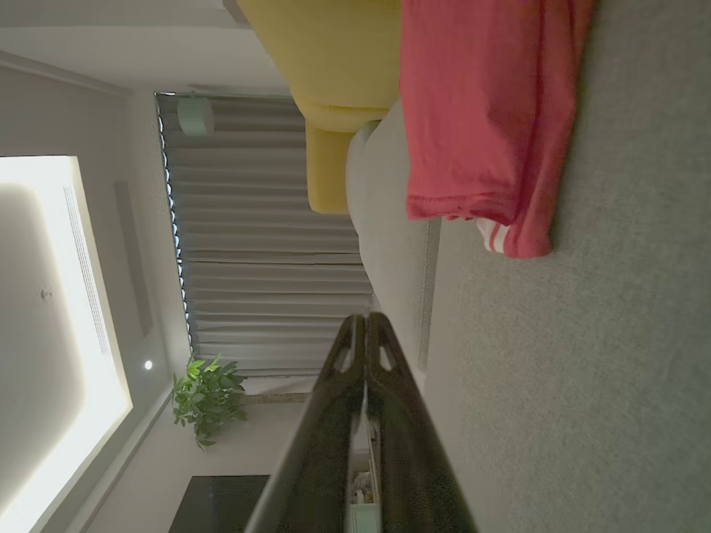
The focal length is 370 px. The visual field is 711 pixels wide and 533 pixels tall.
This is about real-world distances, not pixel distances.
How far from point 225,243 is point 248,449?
6.537 ft

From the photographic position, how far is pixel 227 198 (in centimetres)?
365.1

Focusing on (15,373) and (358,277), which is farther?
(358,277)

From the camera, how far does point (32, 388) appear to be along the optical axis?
232.8 centimetres

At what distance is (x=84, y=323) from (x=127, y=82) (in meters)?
1.902

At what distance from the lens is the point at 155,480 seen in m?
2.768

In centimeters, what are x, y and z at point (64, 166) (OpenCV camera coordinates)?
(-205.1, -70.1, 261.5)

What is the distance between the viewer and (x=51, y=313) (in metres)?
2.510

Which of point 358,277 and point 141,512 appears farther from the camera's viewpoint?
point 358,277

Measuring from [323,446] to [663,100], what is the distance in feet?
0.501

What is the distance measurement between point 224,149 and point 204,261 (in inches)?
44.51

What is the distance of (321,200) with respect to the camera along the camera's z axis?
2.902m

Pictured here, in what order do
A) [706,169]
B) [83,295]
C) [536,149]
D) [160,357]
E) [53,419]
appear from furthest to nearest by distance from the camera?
[160,357] → [83,295] → [53,419] → [536,149] → [706,169]

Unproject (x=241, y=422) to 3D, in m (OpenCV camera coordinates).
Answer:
(-1.111, 1.524, 3.473)

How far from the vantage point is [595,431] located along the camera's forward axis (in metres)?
0.141

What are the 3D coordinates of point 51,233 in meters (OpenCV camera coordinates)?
(-2.084, -0.226, 2.516)

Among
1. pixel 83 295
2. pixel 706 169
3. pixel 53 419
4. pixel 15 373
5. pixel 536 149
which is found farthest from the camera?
pixel 83 295

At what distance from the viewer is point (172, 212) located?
3.640 meters

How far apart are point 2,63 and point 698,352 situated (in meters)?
3.014

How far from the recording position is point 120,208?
325.7 cm

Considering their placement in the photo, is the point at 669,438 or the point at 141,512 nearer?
the point at 669,438

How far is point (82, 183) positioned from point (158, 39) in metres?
1.579

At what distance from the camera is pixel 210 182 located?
3601 mm
